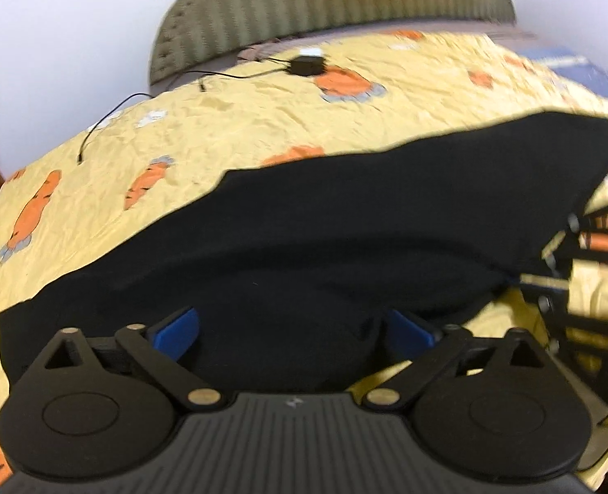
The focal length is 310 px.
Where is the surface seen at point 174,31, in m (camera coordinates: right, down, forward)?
(-0.429, -0.717, 0.762)

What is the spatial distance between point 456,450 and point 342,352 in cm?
11.2

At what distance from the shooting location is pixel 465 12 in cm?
110.9

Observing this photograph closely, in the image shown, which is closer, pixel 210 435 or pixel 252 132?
pixel 210 435

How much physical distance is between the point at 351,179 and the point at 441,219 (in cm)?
8.8

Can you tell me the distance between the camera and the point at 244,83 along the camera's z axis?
0.533m

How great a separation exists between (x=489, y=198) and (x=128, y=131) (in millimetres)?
595

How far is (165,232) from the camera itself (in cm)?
25.3

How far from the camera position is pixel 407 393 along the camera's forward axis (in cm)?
6.4

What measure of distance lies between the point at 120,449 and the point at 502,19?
2294 mm

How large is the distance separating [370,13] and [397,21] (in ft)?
0.518

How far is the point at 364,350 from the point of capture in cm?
15.1

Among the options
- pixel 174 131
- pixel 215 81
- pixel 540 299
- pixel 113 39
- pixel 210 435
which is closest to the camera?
pixel 210 435

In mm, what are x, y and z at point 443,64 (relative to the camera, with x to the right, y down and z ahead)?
(292, -372, 498)

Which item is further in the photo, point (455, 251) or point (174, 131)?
point (174, 131)

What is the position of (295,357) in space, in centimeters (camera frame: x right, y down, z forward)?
(-0.4, 6.0, 15.7)

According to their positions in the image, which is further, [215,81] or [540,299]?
[215,81]

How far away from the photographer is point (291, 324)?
16.9cm

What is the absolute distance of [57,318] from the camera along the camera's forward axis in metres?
0.189

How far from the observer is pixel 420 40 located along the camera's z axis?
25.26 inches

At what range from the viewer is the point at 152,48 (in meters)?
0.783

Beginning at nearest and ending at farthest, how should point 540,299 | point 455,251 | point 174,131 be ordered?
point 540,299
point 455,251
point 174,131

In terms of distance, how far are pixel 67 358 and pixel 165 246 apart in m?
0.176
